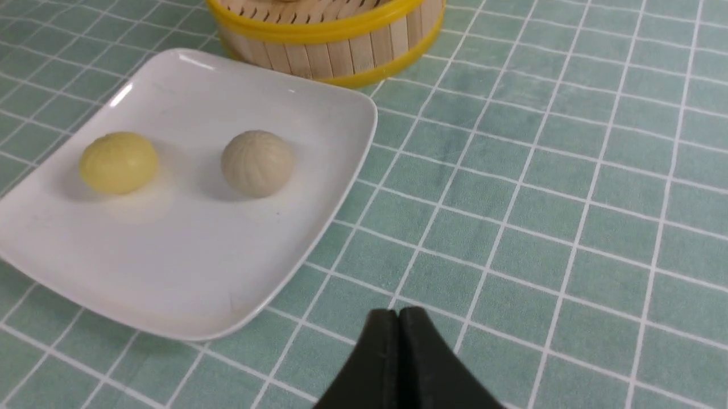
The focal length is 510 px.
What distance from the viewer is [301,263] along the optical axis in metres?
0.340

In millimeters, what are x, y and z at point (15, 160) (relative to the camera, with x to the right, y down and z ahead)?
(-329, -49, 473)

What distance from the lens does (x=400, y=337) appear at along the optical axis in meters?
0.099

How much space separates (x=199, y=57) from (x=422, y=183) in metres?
0.249

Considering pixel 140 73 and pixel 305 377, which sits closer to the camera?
pixel 305 377

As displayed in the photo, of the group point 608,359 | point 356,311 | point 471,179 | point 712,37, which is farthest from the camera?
point 712,37

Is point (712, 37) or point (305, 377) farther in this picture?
point (712, 37)

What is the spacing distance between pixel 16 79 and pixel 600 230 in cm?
59.5

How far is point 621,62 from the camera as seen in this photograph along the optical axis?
1.477 feet

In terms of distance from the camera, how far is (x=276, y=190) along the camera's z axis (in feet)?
1.263

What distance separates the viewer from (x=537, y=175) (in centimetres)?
38.6

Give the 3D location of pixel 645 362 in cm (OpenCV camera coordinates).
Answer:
(15.4, 8.5, 29.6)

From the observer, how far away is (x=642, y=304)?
317 mm

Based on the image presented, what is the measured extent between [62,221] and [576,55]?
452 millimetres

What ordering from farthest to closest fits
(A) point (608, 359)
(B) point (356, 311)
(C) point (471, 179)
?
(C) point (471, 179)
(B) point (356, 311)
(A) point (608, 359)

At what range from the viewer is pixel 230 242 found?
1.232ft

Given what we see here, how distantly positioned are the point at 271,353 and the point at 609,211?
24.7cm

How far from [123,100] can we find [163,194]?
0.368ft

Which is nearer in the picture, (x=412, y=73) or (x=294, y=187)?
(x=294, y=187)

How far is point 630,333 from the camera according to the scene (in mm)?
306

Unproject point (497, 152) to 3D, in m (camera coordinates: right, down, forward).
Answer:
(0.096, -0.048, 0.404)

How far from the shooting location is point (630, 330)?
307 mm

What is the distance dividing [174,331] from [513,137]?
287 mm
